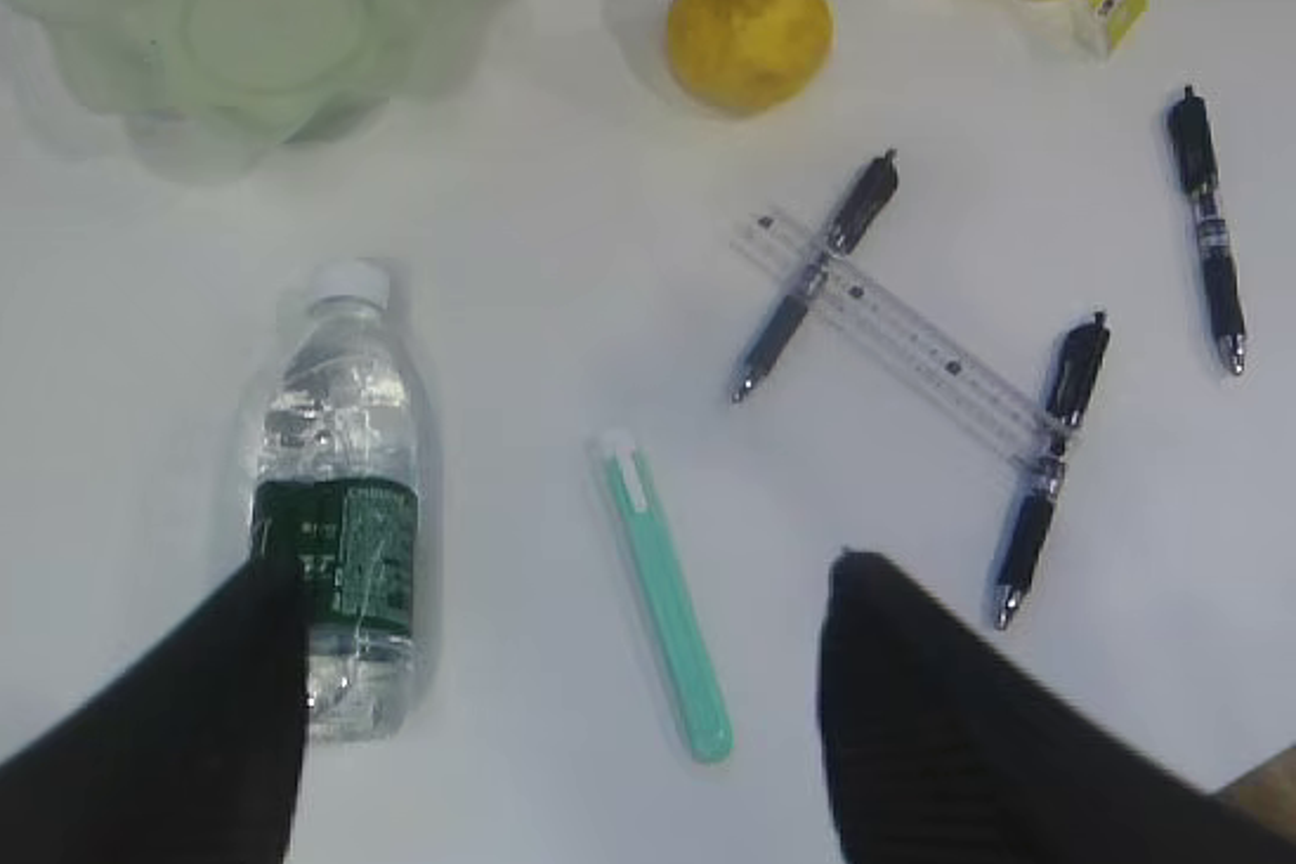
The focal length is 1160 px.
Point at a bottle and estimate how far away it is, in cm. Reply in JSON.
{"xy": [338, 459], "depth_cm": 41.3}
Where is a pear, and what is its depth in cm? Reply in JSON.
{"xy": [747, 22], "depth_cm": 49.9}
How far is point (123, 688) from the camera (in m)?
0.090
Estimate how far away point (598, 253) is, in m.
0.514
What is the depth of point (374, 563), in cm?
39.9
